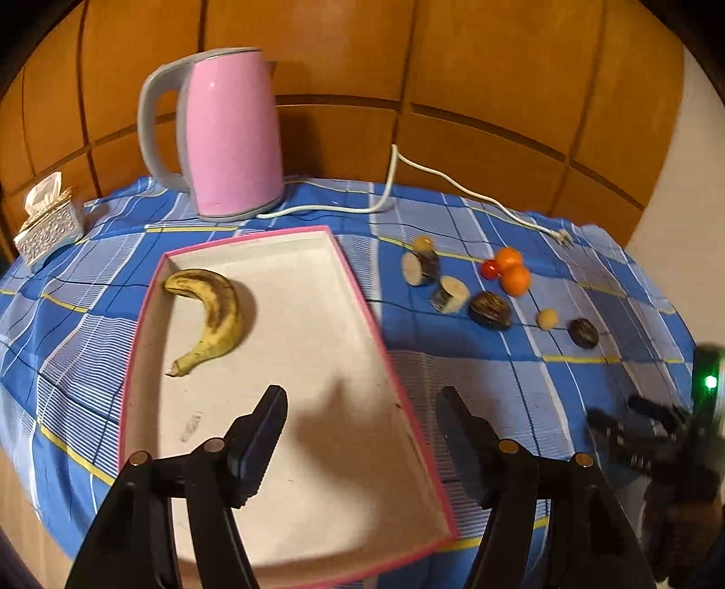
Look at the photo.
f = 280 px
Question: Find the depth of pixel (x=140, y=321).
Answer: 177 mm

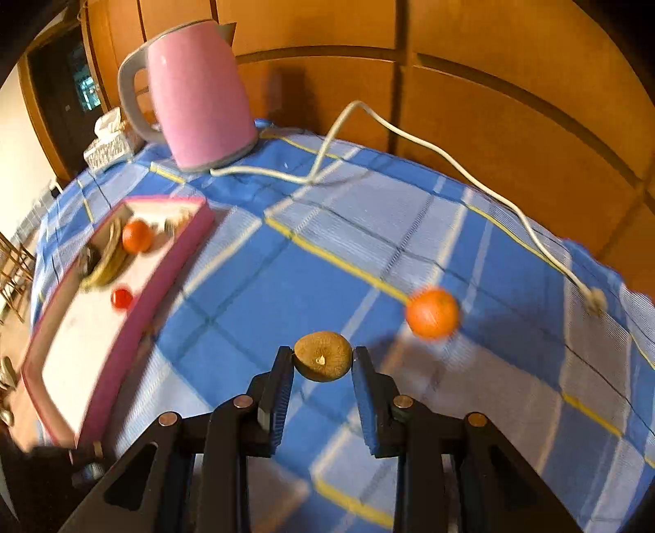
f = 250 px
Question: Find the depth of pixel (x=216, y=315).
Answer: 194 mm

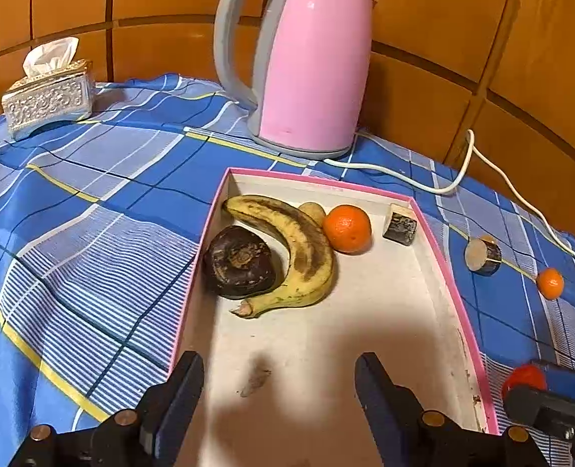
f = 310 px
Question: Find the depth of pixel (x=479, y=274).
Answer: 278 mm

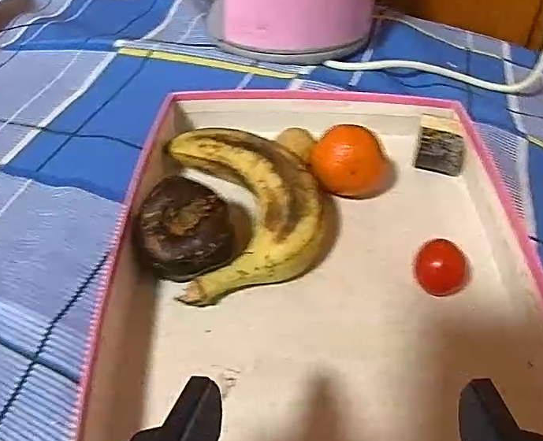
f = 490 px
Question: Find the depth of pixel (x=210, y=228).
Answer: 218 mm

